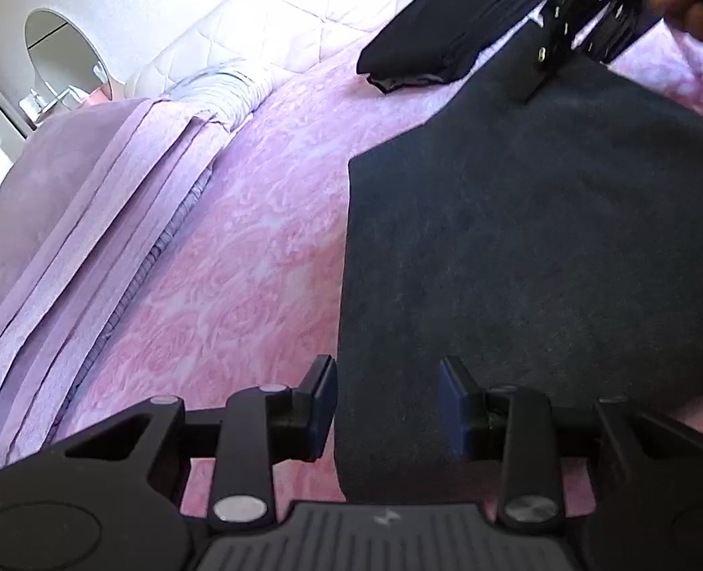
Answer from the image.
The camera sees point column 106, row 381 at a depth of 61 cm.
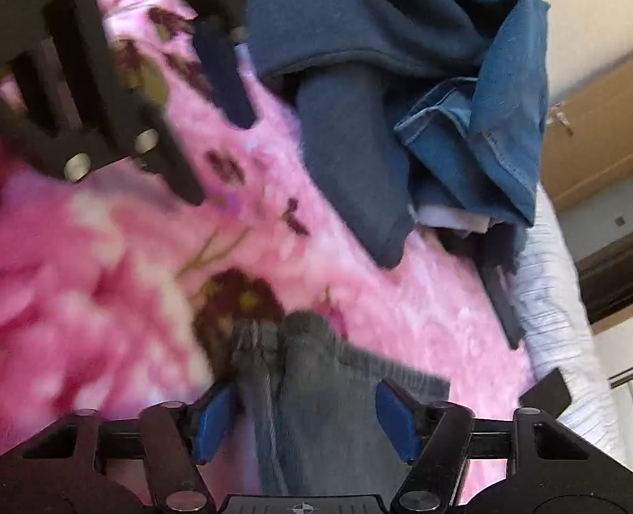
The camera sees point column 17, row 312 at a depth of 9 cm.
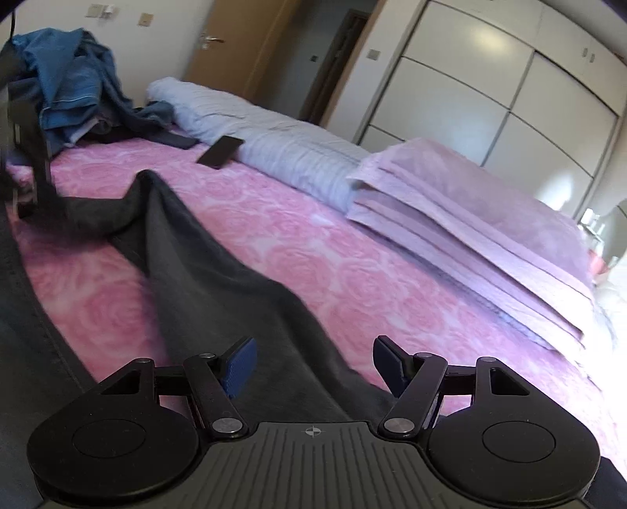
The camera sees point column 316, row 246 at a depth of 54 cm.
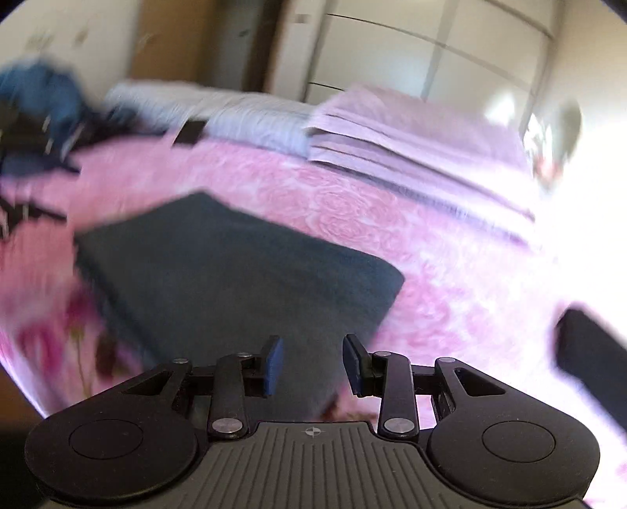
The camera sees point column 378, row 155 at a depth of 74 cm.
